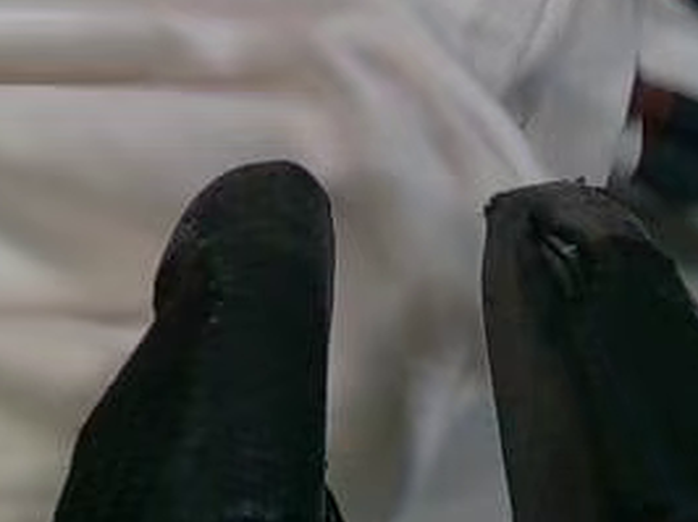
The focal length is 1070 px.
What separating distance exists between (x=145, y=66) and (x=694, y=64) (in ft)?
0.394

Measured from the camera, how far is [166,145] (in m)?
0.127

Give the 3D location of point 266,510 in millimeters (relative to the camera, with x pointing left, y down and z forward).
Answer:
(5, 14, 61)

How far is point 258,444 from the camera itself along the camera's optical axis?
6.4cm

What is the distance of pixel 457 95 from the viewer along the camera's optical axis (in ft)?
0.416

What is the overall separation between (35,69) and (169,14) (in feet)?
0.065

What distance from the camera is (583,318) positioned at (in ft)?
0.243

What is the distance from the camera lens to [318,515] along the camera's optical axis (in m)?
0.064

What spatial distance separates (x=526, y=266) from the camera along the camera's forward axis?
86 mm

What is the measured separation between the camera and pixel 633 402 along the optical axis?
0.221 feet

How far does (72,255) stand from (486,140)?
5.2 cm

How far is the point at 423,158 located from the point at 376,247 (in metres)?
0.012

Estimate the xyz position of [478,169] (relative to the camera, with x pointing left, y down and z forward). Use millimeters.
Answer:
(-15, -11, 120)

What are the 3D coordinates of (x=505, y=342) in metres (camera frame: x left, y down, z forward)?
(-0.013, 0.007, 0.091)

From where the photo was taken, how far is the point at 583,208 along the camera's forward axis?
0.088m

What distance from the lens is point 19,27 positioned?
0.140 m
